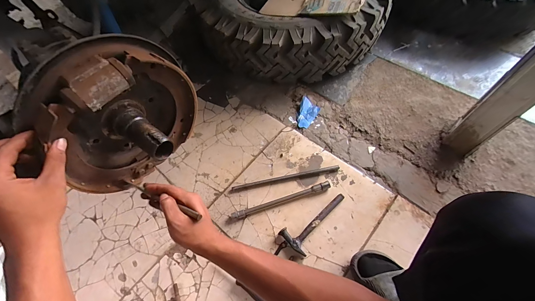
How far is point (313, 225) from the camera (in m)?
0.65
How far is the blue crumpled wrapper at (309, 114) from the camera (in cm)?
85.7
